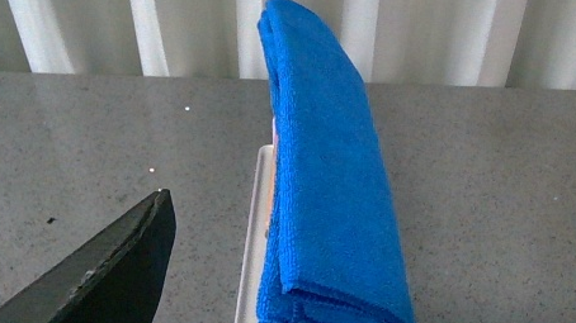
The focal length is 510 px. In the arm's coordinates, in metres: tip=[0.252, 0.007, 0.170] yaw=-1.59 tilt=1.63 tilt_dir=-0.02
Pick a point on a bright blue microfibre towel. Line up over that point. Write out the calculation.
Bright blue microfibre towel: at (333, 289)
Spot straight below the gripper: below the picture
Gap right in the picture ≈ -0.002 m
Gap up in the picture ≈ 0.115 m
Picture right, in the arm's axes = (cos(yaw), sin(yaw)) = (cos(-1.59), sin(-1.59)) = (-0.019, -1.000)
Picture up, in the arm's axes = (-sin(yaw), cos(yaw)) = (1.000, -0.019)
Move = gap right × picture right + gap up × picture up = -0.002 × (-0.019, -1.000) + 0.115 × (1.000, -0.019) = (0.115, 0.000) m
Target = tip + move = (0.252, 0.007) + (0.115, 0.000) = (0.367, 0.007) m
Length of the move = √(0.115² + 0.000²) = 0.115 m
Lined up before the move (within 0.02 m)? 0.115 ≥ 0.02, so no
